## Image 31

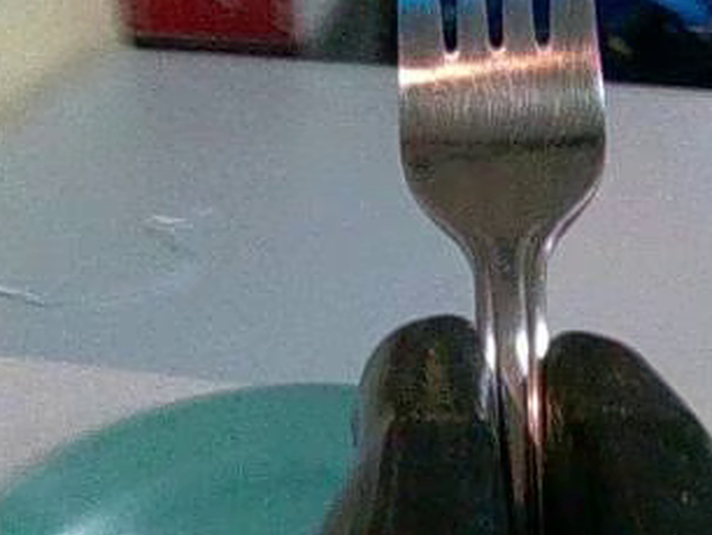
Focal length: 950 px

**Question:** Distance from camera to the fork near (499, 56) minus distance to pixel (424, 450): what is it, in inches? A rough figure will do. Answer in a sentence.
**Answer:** Depth-wise, the fork near (499, 56) exceeds pixel (424, 450) by 2 inches.

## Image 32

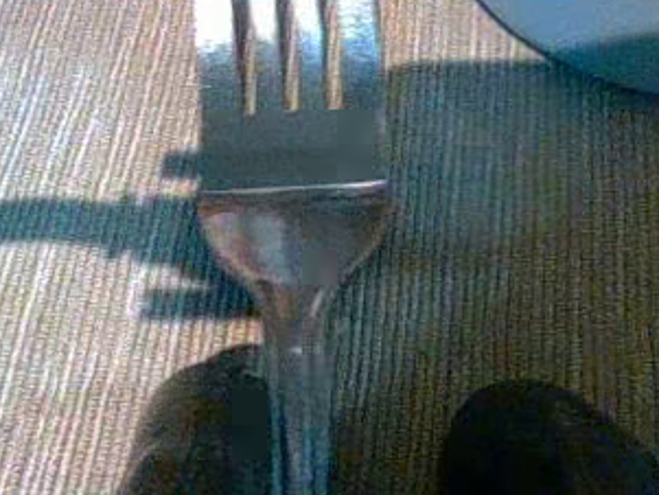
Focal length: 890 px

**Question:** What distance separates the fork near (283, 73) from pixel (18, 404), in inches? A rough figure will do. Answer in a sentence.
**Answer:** The segment joining the fork near (283, 73) and pixel (18, 404) has a length of 2 inches.

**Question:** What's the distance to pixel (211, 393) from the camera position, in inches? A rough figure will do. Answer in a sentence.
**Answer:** Looking through the camera, pixel (211, 393) is about 4 inches away.

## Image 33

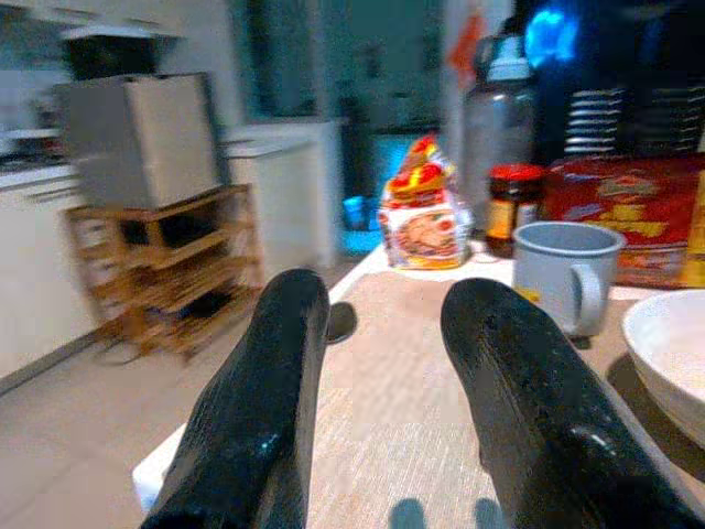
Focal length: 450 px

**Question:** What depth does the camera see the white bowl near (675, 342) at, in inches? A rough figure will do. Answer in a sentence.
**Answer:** In this image, the depth of the white bowl near (675, 342) is roughly 11 inches.

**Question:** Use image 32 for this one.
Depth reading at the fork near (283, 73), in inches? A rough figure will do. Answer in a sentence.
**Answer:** The fork near (283, 73) has a depth from the camera of 5 inches.

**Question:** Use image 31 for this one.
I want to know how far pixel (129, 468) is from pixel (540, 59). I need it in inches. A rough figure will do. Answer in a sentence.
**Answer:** The 3D distance between pixel (129, 468) and pixel (540, 59) comes to 9 inches.

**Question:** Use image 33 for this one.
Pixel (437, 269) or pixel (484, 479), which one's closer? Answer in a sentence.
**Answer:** Comparing pixel (484, 479) with pixel (437, 269), the nearer to the camera is pixel (484, 479).

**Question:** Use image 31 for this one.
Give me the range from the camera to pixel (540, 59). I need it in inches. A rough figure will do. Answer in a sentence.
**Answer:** Along the camera's viewing axis, pixel (540, 59) is 5 inches out.

